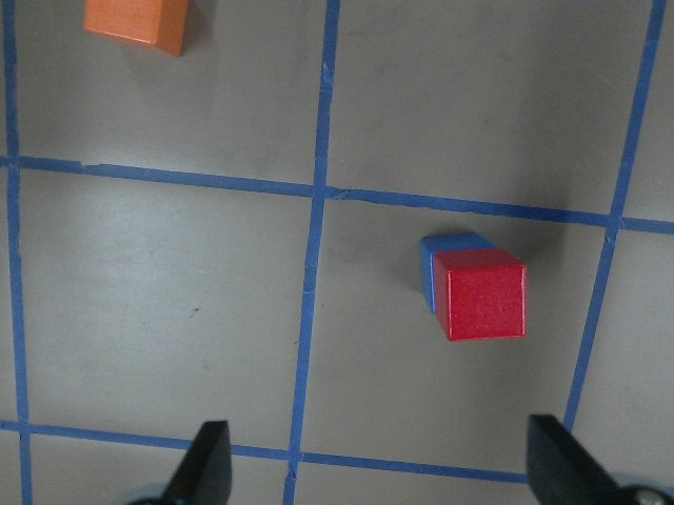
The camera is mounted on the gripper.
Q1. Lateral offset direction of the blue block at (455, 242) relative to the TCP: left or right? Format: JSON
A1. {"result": "right"}

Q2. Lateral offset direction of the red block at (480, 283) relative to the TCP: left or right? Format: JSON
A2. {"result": "right"}

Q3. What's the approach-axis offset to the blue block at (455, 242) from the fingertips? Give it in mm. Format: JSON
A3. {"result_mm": 219}

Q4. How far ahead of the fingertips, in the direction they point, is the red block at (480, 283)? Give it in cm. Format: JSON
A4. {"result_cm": 15}

